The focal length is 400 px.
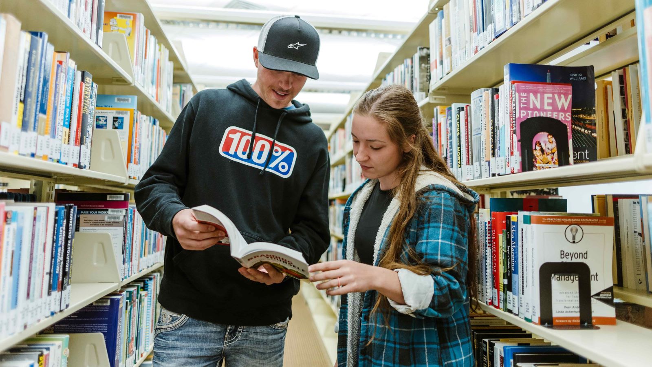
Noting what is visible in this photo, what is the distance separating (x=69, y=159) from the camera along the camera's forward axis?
3.83 feet

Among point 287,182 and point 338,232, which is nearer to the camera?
point 287,182

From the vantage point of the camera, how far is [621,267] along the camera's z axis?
1165 mm

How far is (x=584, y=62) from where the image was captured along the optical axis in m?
1.35

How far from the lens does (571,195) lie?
169cm

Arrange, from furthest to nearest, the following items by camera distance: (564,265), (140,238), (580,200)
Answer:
(140,238), (580,200), (564,265)

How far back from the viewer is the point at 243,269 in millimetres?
1026

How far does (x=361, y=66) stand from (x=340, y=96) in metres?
1.37

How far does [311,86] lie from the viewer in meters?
5.10

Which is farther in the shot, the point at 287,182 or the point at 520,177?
the point at 287,182

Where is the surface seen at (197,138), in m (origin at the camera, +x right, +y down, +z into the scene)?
(-0.39, -0.14, 1.21)

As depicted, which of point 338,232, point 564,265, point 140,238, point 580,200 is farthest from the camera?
point 338,232

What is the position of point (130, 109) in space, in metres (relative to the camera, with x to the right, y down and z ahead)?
(-0.89, -0.34, 1.81)

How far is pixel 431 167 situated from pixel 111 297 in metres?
1.37

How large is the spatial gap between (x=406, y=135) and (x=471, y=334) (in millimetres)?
667

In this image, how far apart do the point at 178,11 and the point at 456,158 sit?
2.73m

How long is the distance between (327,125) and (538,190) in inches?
219

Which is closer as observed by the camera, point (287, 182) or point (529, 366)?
point (529, 366)

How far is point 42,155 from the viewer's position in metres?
1.00

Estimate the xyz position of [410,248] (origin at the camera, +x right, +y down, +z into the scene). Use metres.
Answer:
(0.23, 0.17, 1.06)

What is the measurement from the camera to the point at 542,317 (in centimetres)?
96

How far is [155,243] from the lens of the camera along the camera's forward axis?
2295 millimetres

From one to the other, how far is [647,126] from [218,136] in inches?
40.6
